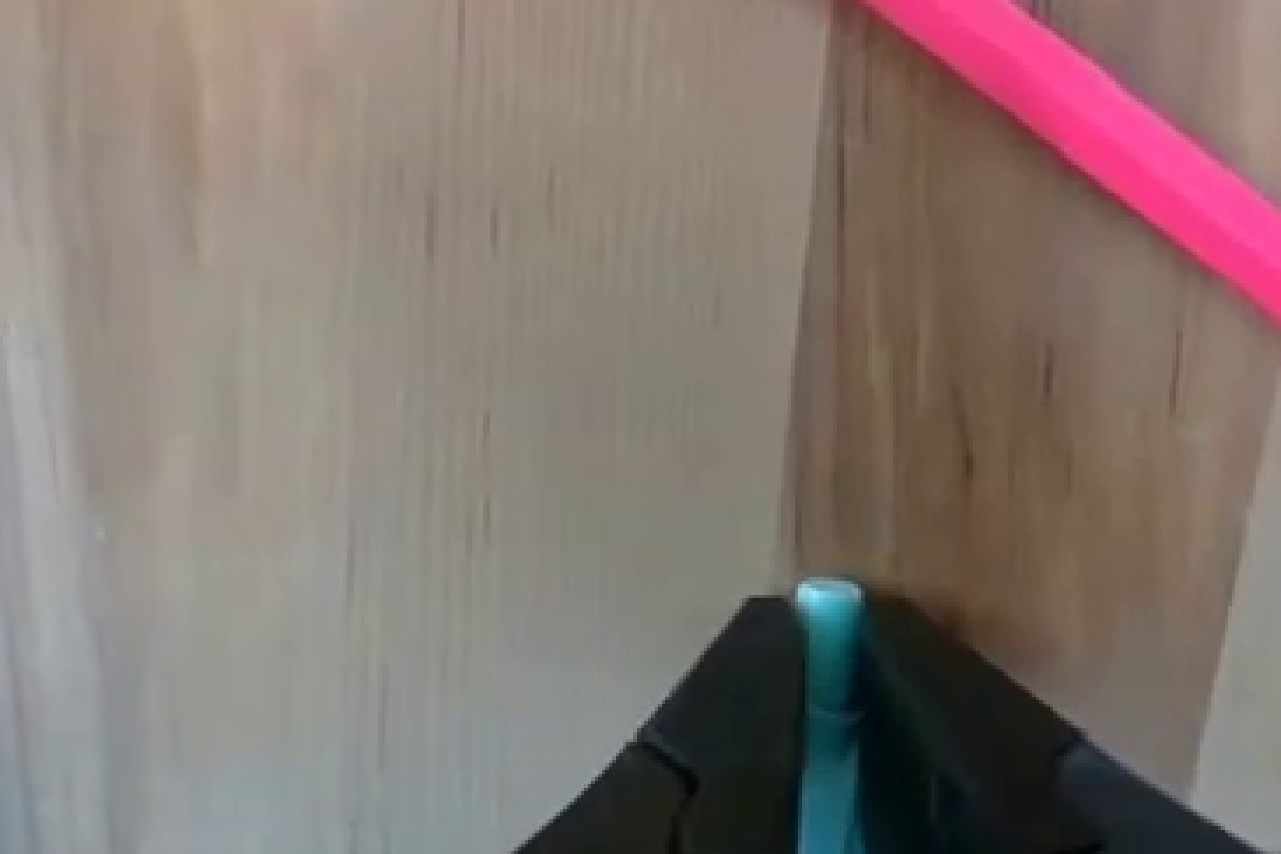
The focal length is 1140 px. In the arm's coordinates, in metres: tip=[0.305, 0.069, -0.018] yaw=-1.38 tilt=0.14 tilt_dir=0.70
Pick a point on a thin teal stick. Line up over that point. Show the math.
Thin teal stick: at (827, 834)
Spot straight below the gripper: (837, 655)
Error right in the image ≈ -0.001 m
Error up in the image ≈ -0.015 m
Image right, in the arm's axes = (cos(yaw), sin(yaw)) = (cos(-1.38), sin(-1.38)) = (0.190, -0.982)
Image up, in the arm's axes = (-sin(yaw), cos(yaw)) = (0.982, 0.190)
Move = error right × image right + error up × image up = -0.001 × (0.190, -0.982) + (-0.015) × (0.982, 0.190) = (-0.015, -0.002) m
New position = tip + move = (0.305, 0.069) + (-0.015, -0.002) = (0.290, 0.067) m
Distance to move = √((-0.015)² + (-0.002)²) = 0.015 m
Lined up before the move (within 0.02 m)? 0.015 < 0.02, so yes
